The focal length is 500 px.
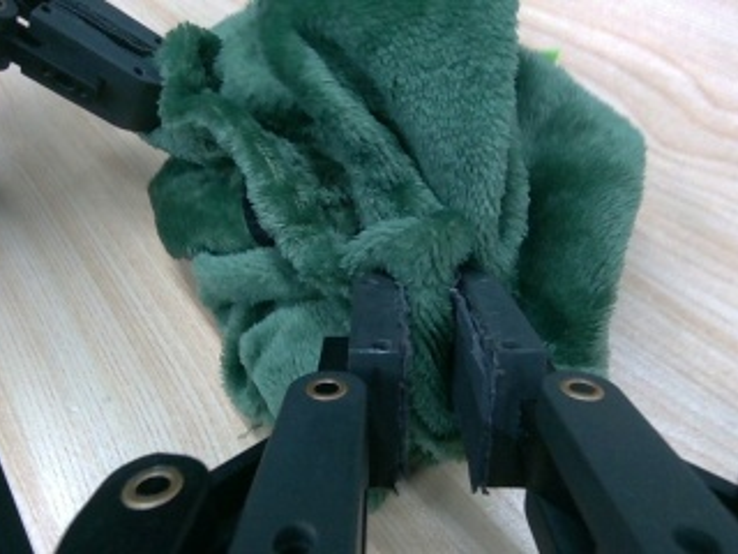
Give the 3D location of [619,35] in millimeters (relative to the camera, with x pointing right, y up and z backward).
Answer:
(98, 95, -193)

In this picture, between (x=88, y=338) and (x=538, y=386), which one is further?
(x=88, y=338)

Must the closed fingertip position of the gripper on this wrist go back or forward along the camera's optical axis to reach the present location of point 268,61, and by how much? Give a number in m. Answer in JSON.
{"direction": "forward", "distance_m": 0.023}

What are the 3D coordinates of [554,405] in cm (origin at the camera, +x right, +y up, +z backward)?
(2.4, -1.7, -6.5)

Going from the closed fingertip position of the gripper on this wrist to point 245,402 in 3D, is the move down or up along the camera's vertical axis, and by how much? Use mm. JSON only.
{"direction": "down", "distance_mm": 26}

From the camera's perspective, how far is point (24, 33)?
142mm

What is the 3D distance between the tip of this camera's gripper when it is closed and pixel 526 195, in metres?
0.039

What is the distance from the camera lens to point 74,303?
0.181m

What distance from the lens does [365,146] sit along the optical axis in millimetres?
119

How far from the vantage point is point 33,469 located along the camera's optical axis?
0.495ft

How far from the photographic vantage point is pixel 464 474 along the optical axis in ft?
0.412

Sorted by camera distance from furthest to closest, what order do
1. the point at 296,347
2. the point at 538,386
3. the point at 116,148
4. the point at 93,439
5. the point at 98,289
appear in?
the point at 116,148 > the point at 98,289 > the point at 93,439 > the point at 296,347 > the point at 538,386

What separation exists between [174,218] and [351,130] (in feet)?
0.204

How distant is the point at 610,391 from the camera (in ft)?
0.223

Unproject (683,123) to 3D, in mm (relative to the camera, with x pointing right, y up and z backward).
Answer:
(107, 52, -166)

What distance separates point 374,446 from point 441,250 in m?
0.039

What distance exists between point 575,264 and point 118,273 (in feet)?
0.508

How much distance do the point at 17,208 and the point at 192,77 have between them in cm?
12.5

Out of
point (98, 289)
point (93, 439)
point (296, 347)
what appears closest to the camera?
point (296, 347)

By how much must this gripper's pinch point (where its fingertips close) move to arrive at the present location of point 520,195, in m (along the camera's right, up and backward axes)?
(0.025, 0.026, -0.007)

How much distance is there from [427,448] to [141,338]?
10.8cm

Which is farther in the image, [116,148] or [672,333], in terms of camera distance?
[116,148]

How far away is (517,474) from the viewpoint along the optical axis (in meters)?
0.076

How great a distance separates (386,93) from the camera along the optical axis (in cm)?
12.3

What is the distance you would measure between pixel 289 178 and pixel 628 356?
10.0 cm

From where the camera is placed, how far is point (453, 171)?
10.3 cm

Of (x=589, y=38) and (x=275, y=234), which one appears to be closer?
(x=275, y=234)
